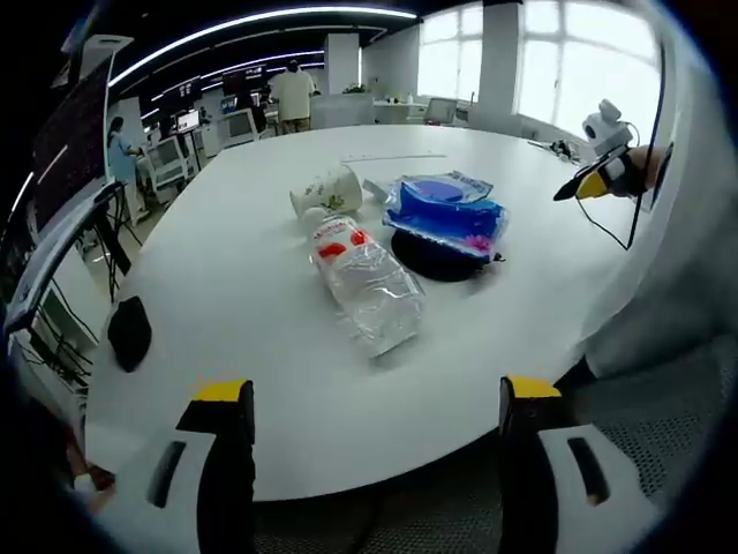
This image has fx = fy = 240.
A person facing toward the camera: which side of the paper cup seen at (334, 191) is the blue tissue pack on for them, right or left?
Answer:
left
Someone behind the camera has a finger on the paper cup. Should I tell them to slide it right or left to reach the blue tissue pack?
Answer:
right
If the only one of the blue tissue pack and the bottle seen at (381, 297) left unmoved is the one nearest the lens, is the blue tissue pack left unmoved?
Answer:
no
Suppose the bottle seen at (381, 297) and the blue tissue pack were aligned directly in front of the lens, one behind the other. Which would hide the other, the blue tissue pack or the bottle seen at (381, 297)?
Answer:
the bottle
